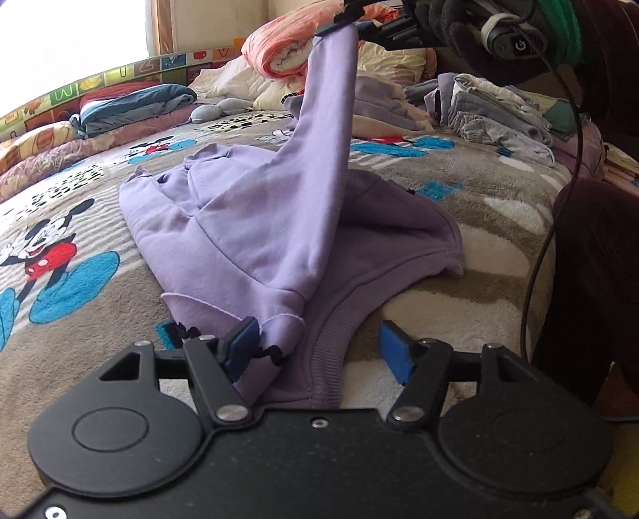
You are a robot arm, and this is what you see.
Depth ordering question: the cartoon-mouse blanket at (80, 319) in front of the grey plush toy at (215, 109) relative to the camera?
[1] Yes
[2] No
[1] Yes
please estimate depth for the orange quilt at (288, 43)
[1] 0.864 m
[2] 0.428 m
[1] 0.864 m
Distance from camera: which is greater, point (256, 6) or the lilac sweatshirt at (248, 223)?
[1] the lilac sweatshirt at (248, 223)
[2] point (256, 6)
[2] point (256, 6)
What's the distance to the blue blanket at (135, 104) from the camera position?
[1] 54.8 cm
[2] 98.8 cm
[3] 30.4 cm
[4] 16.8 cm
[2] 98.8 cm
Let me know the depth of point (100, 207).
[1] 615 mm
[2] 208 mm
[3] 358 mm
[3] 358 mm
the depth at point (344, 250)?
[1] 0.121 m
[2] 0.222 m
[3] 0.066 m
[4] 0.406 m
[2] 0.222 m
